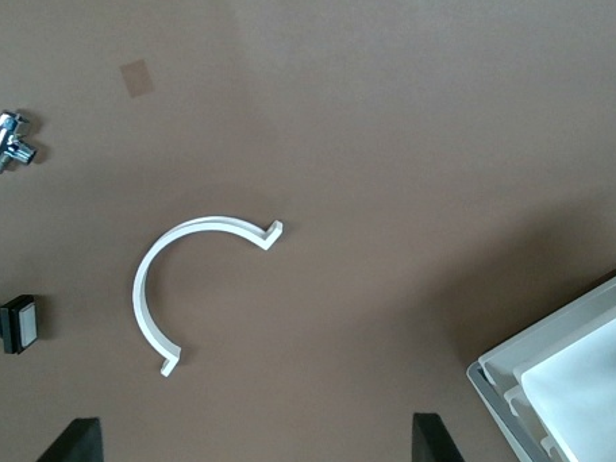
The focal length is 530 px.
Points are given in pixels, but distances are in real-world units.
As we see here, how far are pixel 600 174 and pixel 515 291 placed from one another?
0.492 feet

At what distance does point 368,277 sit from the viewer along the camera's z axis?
554 millimetres

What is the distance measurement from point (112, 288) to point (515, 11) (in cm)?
47.8

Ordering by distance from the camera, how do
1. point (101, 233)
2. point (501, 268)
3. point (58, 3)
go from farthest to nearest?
point (501, 268), point (101, 233), point (58, 3)

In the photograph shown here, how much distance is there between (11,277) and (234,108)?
10.96 inches

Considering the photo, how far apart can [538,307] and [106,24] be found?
20.82 inches

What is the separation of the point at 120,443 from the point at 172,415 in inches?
2.63

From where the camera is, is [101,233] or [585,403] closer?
[585,403]

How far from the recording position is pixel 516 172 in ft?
1.779

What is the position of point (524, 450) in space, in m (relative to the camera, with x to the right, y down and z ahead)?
(0.196, 0.198, 0.476)

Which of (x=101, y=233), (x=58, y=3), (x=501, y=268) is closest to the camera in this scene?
(x=58, y=3)

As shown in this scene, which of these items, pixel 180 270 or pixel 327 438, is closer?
pixel 180 270

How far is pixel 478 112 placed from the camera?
0.521m

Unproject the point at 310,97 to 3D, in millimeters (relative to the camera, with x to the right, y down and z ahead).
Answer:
(2, -127, 498)

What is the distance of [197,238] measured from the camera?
522 millimetres

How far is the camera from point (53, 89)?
469mm

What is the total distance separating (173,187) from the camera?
0.505 meters

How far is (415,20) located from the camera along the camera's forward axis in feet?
1.610

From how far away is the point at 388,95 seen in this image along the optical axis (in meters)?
0.506

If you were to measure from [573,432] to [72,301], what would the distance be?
482mm

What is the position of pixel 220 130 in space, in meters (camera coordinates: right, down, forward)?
(-0.083, -0.096, 0.497)

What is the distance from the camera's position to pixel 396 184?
1.742 feet

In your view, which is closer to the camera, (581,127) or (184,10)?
(184,10)
